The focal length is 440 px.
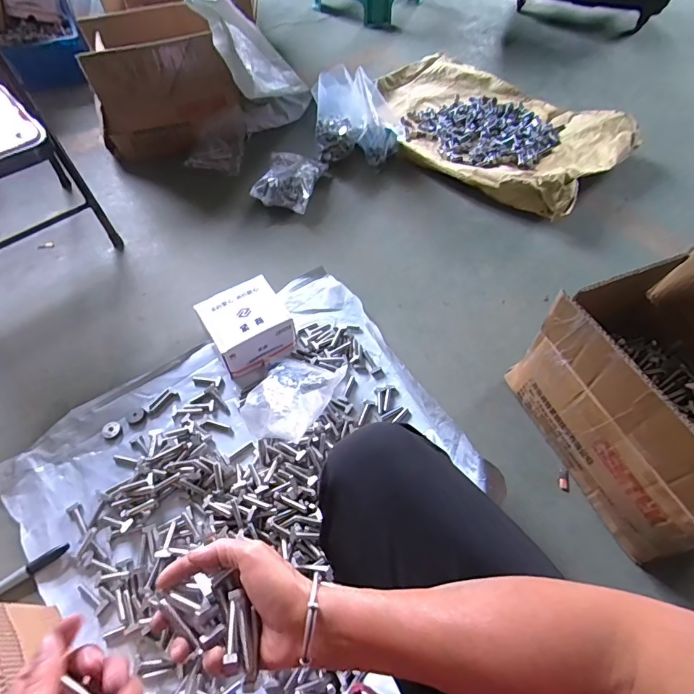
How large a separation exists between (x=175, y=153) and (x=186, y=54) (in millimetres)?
261

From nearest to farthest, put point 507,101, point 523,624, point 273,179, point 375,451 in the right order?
point 523,624
point 375,451
point 273,179
point 507,101

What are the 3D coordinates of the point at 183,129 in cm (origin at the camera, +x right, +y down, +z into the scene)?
(-44.8, -59.7, 119.6)

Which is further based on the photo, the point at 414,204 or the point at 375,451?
the point at 414,204

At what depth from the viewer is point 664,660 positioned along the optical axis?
24.6 cm

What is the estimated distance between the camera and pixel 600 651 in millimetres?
272

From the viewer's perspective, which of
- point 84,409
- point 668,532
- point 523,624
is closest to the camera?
point 523,624

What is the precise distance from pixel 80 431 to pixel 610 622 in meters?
0.81

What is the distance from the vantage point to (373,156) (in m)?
1.20

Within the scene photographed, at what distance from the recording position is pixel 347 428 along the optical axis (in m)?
0.77

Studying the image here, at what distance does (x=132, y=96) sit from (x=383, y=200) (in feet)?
2.24

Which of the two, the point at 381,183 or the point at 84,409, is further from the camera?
the point at 381,183

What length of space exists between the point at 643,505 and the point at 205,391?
712 mm

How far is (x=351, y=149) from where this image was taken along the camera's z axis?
3.898ft

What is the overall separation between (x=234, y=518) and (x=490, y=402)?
0.48 metres

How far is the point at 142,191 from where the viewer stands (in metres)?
1.16

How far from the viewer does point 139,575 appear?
645mm

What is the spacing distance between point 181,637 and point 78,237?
1010mm

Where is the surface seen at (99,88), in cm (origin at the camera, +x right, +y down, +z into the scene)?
(-60.5, -63.2, 106.7)

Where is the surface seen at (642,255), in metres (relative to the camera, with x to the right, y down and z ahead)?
(0.670, -0.206, 0.989)

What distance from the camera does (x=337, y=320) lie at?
909 mm

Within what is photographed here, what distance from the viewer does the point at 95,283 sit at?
0.98 meters

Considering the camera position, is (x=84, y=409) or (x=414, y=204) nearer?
(x=84, y=409)
